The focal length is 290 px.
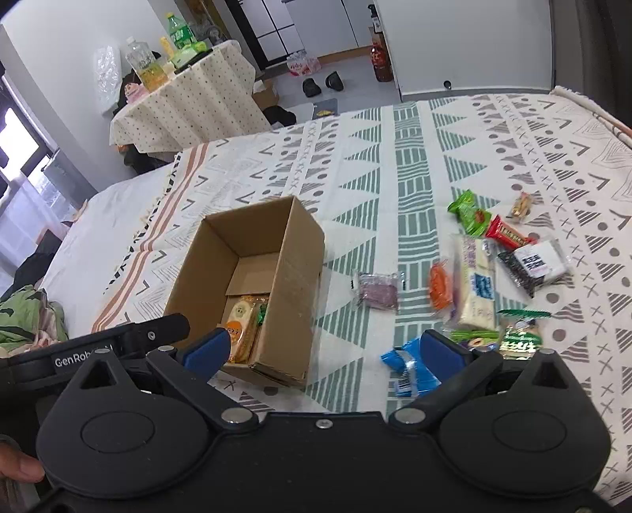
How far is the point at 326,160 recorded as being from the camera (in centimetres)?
55.1

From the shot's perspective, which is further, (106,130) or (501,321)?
(106,130)

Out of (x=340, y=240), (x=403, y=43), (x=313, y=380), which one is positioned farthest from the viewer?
(x=403, y=43)

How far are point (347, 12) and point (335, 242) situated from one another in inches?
100.69

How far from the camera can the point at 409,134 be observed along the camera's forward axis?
0.52 m

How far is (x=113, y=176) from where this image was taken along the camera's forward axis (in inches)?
54.85

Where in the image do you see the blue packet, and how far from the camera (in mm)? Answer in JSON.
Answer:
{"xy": [411, 369], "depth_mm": 254}

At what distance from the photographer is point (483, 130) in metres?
0.45

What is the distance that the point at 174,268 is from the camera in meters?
0.51

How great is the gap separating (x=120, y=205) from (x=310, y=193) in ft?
2.58

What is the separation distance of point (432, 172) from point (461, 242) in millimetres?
172

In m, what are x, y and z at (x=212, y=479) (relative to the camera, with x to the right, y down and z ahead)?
(-0.019, 0.038, 0.037)

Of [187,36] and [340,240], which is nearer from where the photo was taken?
[340,240]

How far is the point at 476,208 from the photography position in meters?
0.34

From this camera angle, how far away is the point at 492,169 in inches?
15.57

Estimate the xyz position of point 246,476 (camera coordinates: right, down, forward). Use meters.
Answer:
(-0.013, 0.037, 0.039)

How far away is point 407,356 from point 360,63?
8.188ft

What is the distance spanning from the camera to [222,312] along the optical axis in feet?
1.31
